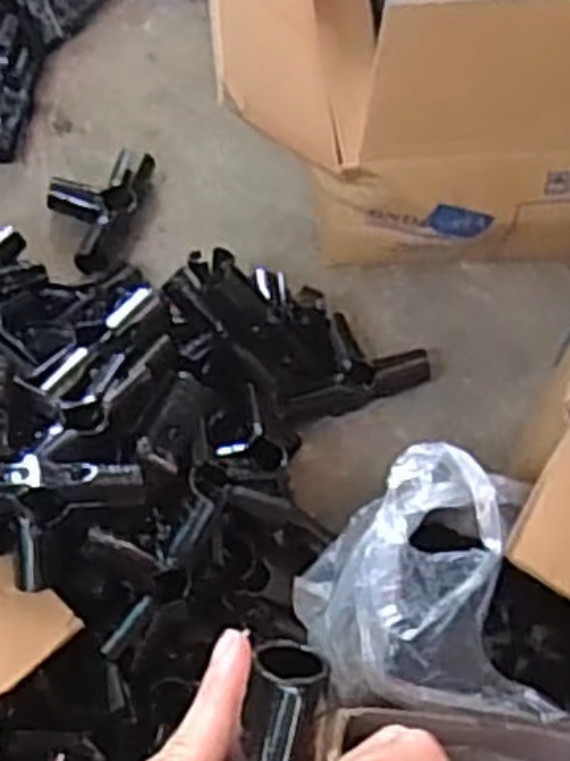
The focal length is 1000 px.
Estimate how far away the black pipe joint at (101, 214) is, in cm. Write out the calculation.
Edge pixels: (122, 152), (122, 265)
Real size ≈ 10.5 cm
Apparent size = 265 - 152 = 113 px
Distance from the camera = focal length × real size / apparent size = 1000 × 10.5 / 113 = 92.9 cm
